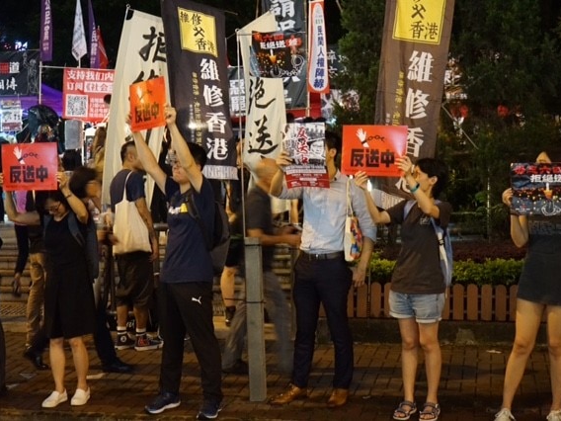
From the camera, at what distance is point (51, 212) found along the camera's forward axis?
6848 millimetres

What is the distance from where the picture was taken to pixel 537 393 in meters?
7.08

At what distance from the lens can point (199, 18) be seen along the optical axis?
697cm

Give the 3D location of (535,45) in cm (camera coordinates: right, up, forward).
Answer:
(378, 243, 1236)

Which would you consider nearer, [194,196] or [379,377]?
[194,196]

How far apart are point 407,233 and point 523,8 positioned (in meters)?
6.98

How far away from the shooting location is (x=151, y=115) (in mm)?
6480

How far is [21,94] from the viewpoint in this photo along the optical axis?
20.7 m

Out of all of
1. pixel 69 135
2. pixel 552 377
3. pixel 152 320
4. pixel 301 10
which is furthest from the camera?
pixel 69 135

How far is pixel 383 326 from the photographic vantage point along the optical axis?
9012 millimetres

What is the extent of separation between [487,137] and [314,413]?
22.1ft

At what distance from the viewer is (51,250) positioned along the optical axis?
683 cm

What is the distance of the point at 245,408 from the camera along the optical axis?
6.72 meters

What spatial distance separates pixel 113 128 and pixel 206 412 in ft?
11.5

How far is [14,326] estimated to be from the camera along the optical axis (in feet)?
32.8

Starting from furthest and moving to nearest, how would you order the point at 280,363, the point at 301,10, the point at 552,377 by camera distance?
1. the point at 301,10
2. the point at 280,363
3. the point at 552,377

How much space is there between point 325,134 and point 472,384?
8.79 ft

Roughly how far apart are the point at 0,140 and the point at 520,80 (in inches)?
345

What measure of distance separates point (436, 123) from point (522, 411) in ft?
7.95

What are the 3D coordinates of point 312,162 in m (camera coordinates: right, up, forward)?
(0.25, 0.37, 6.35)

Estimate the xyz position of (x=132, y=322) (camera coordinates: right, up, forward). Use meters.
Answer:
(-1.66, -1.26, 9.30)

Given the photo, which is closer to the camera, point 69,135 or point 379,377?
point 379,377

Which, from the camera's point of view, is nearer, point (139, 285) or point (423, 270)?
point (423, 270)
